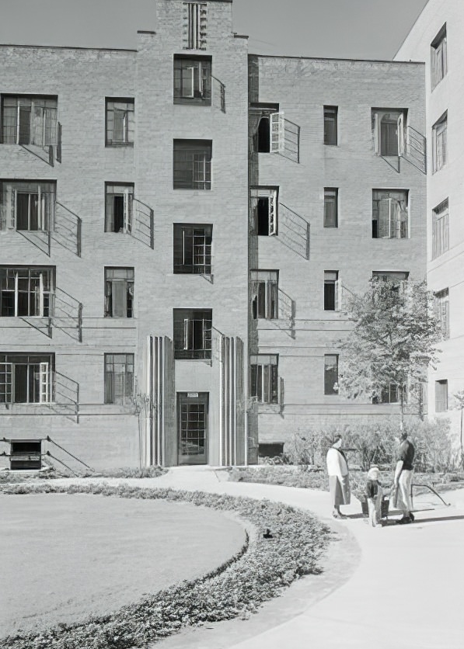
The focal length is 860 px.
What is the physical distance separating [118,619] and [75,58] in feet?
98.5

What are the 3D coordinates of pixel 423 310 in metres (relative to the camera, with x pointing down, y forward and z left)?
(-0.52, 31.36, -7.01)

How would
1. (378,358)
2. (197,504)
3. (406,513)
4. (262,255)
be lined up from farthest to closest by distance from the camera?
(262,255), (378,358), (197,504), (406,513)

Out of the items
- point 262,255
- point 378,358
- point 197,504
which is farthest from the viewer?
point 262,255

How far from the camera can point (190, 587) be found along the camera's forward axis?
36.2 ft

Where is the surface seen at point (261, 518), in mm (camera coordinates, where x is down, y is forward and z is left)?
(4021, 17664, -610)

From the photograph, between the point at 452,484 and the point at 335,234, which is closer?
the point at 452,484

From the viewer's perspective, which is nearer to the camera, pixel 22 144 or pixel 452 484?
pixel 452 484

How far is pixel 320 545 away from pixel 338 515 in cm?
356

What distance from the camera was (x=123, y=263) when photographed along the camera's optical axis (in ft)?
115

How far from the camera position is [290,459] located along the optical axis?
33.4 m

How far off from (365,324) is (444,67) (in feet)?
37.5

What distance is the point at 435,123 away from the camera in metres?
35.2

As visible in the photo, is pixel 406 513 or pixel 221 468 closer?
pixel 406 513

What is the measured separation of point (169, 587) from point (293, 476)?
16.3 meters

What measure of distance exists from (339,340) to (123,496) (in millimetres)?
12504

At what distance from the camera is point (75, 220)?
35.0 m

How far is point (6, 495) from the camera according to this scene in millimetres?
24961

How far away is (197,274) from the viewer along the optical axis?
35.0m

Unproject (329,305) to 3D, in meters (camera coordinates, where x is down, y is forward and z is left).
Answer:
(-0.79, 35.84, -4.09)

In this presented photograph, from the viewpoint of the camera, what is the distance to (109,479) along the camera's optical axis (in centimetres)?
2897

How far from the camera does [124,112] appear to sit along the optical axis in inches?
1398

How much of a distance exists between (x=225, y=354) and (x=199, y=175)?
24.5 ft
